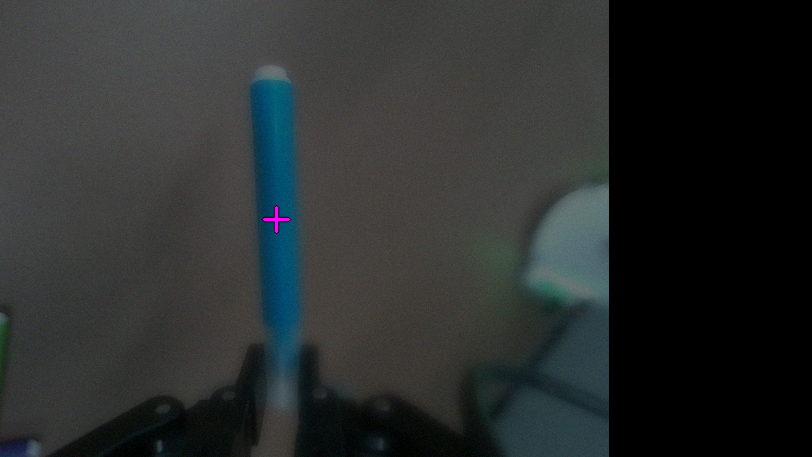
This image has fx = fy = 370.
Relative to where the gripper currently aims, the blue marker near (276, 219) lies 0.000 m left and 0.067 m up.
